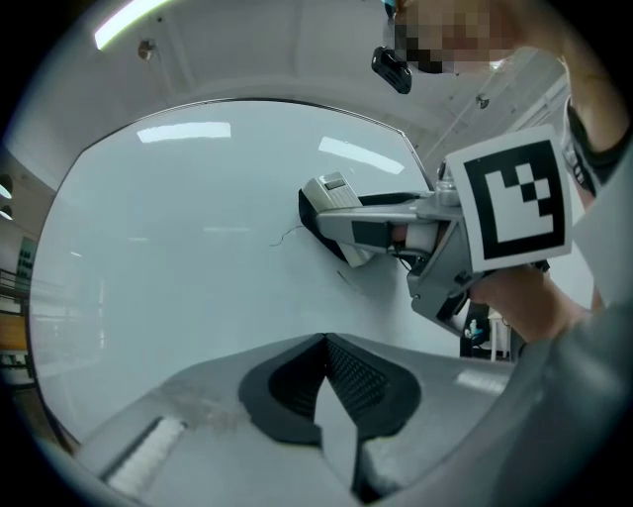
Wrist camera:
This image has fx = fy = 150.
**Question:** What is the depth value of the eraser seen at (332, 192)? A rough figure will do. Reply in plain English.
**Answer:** It's roughly 146 millimeters from the lens.

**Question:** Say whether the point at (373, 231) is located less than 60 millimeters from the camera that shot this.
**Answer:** No.

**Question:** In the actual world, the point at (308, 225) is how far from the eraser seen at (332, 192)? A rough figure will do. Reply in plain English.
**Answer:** Best guess: 44 millimeters.

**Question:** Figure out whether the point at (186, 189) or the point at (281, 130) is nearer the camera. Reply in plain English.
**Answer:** That's the point at (186, 189).

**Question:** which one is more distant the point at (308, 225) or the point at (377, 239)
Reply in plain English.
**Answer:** The point at (308, 225) lies farther out.

